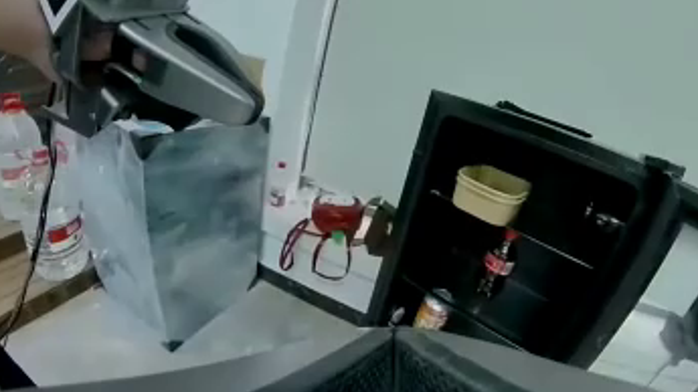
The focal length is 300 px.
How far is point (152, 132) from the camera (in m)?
0.672
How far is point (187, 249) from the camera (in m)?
0.889
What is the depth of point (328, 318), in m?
1.293
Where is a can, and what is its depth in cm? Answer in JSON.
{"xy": [433, 312], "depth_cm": 64.3}
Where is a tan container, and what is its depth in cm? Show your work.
Location: (490, 194)
Opposite edges: (456, 181), (521, 207)
Size in the image = sqrt((521 - 456)^2 + (207 - 181)^2) = 70 px
Actual size: about 11.8 cm
Distance from the camera = focal length * actual size / size in the image = 300 * 11.8 / 70 = 50.6 cm
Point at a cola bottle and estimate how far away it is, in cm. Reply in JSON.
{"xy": [498, 263], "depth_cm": 61.5}
